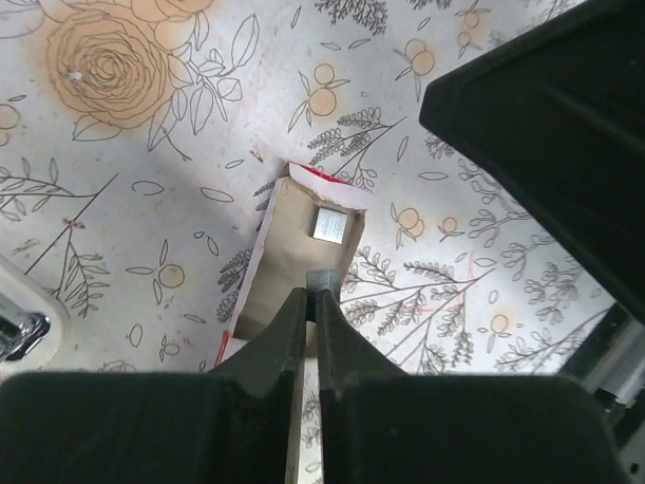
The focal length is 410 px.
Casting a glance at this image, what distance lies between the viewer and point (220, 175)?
15.5 centimetres

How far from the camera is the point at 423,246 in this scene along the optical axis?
0.18 m

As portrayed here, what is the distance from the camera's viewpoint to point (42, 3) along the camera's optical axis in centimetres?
13.6

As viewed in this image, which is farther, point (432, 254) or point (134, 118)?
point (432, 254)

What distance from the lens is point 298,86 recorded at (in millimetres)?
160

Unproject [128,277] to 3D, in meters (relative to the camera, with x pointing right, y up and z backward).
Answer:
(-0.071, -0.013, -0.150)

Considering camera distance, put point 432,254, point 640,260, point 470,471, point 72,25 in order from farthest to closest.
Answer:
1. point 432,254
2. point 72,25
3. point 640,260
4. point 470,471

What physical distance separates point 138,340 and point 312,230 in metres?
0.08

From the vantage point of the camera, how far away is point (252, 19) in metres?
0.15

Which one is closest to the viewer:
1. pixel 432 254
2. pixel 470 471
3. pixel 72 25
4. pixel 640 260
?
pixel 470 471

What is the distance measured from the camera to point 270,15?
0.15m

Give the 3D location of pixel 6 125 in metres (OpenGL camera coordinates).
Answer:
(-0.106, 0.039, -0.136)

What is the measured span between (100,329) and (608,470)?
0.517ft

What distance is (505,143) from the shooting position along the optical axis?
0.10 meters

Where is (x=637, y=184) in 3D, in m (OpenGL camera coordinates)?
(0.059, 0.011, -0.077)

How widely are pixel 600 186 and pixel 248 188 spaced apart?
114 millimetres

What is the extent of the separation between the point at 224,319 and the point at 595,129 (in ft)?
0.44

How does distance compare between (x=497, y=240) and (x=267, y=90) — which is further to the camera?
(x=497, y=240)

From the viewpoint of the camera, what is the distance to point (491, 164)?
0.10 m

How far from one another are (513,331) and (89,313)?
7.25 inches

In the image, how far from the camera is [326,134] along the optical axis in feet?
0.54

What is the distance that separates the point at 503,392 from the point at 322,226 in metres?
0.13

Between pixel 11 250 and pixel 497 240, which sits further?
pixel 497 240
